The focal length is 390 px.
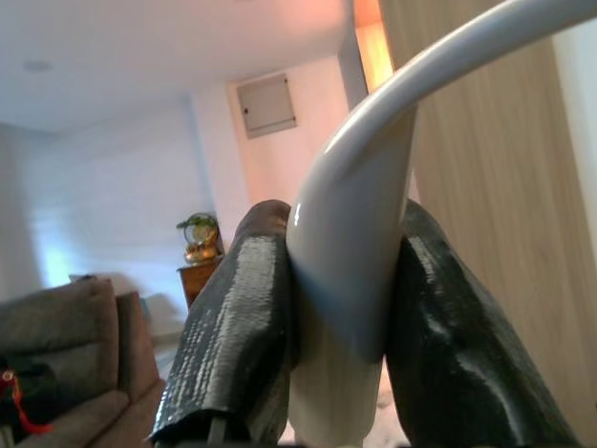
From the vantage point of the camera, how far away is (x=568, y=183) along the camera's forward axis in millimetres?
1058

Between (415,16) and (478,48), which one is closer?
(478,48)

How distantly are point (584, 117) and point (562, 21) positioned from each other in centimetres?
115.3

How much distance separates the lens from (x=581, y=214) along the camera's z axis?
3.462ft

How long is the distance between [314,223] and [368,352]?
3.0 centimetres

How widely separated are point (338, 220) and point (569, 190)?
1.245m

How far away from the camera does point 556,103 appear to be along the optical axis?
104.4 cm

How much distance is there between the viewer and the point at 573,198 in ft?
3.472

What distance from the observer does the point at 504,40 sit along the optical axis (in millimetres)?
81

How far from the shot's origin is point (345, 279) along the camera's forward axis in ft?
0.218

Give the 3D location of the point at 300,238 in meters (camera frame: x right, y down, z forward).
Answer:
(0.000, 0.002, 0.067)

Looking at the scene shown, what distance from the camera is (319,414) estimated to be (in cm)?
8.4

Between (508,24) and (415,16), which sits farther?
(415,16)

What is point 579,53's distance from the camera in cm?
96.2

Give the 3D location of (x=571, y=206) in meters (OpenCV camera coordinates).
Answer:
(0.754, -0.048, 1.061)

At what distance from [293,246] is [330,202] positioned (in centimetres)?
1.2

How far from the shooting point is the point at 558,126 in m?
1.048

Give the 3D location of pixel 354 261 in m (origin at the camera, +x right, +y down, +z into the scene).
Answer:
(0.009, 0.006, 0.065)

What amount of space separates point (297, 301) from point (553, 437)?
0.051 metres

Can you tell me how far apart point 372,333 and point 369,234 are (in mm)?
22
